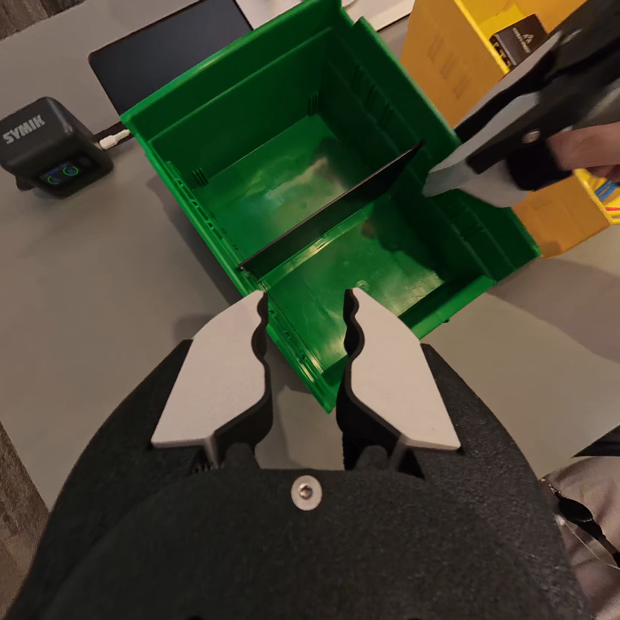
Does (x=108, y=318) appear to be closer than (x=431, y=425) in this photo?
No

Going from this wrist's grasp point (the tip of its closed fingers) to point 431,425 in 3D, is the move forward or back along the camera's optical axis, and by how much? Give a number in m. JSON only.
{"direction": "back", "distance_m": 0.078}

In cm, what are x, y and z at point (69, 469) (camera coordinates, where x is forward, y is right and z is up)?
(27.7, -25.6, -17.0)

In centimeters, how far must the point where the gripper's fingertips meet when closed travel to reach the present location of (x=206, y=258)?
20.1

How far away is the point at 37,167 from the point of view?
0.251 metres

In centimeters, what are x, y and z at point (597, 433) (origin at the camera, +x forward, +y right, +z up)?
(29.9, 33.0, -14.2)

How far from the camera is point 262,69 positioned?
9.14 inches

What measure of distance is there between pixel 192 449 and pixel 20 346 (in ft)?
1.198

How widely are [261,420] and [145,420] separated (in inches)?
1.13

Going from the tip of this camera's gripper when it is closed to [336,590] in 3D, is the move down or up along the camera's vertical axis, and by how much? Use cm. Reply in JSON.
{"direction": "down", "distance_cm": 5.0}

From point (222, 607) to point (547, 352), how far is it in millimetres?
396

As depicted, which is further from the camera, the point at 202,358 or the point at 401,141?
the point at 401,141

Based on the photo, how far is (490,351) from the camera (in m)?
0.303

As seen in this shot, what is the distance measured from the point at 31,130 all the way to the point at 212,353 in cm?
32.7

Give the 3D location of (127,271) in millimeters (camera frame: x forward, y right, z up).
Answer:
(294, -206, 44)

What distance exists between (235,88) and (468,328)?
1.119ft

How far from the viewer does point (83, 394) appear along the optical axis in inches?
11.13

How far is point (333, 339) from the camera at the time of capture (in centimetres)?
29.4

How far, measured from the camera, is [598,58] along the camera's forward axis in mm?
119

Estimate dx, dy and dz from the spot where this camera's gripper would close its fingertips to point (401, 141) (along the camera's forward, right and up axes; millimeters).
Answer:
(108, 90, 155)

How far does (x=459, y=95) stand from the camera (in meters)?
0.263

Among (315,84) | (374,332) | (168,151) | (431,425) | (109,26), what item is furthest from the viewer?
(109,26)

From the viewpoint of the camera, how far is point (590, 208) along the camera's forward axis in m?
0.217

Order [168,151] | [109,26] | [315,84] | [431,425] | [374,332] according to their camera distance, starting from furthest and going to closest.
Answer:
[109,26] > [315,84] > [168,151] > [374,332] > [431,425]

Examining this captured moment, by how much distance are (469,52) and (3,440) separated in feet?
5.504

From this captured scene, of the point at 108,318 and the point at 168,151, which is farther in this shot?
the point at 108,318

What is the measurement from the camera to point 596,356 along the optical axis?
30.7cm
